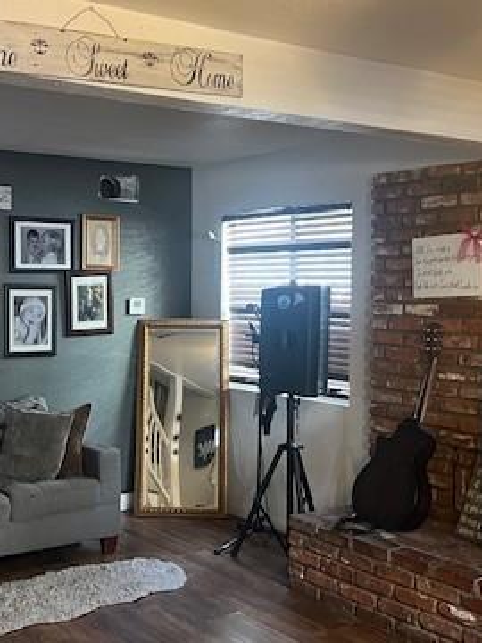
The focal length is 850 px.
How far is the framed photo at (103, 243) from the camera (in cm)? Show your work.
Endpoints: (100, 215), (100, 270)
True span ≈ 35.4 cm
Apparent span = 270 − 215 = 55 px
Depth = focal length × true span / apparent span = 850 × 35.4 / 55 = 547.1 cm
